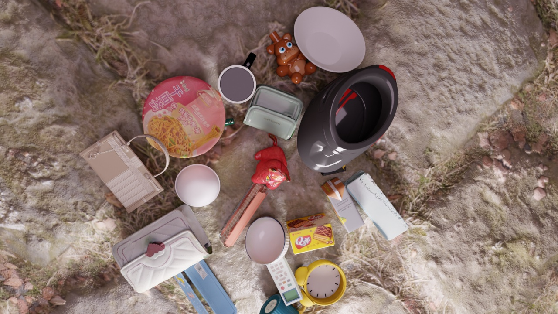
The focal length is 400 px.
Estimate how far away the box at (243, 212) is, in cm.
100.9
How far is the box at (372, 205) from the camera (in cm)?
103.8
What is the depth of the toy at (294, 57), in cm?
91.9
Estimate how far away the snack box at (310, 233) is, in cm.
100.8
